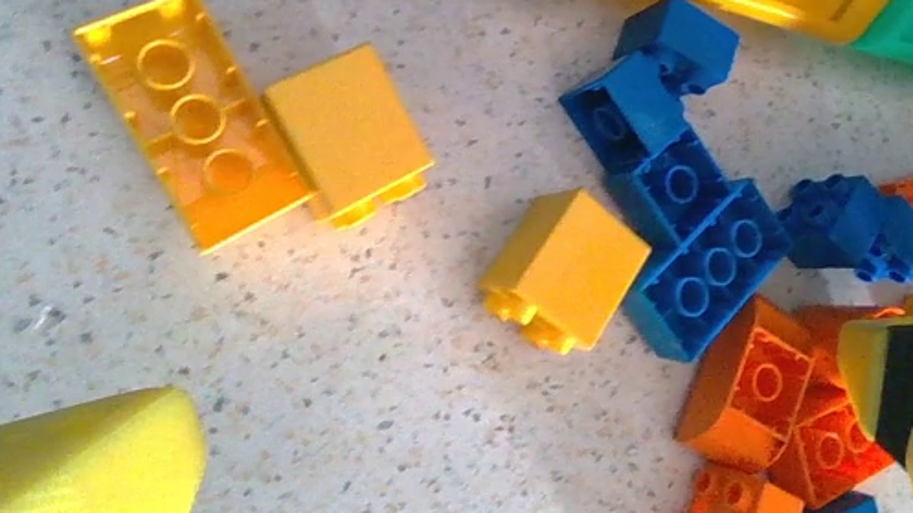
Question: Where does the flat yellow plate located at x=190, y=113 sit laterally compared with the fingertips?
[a] 0.095m left
[b] 0.095m right
Answer: a

Question: Along the gripper's pointing direction, would the flat yellow plate lie beyond a 0.072m advance?
[a] Yes
[b] No
Answer: a

Question: Which side would I find the yellow block on relative to my fingers, left or right?
[a] right
[b] left
Answer: b

Question: How far away along the pointing direction is the yellow block from the gripper fingertips?
[a] 0.106m
[b] 0.225m
[c] 0.476m
Answer: a

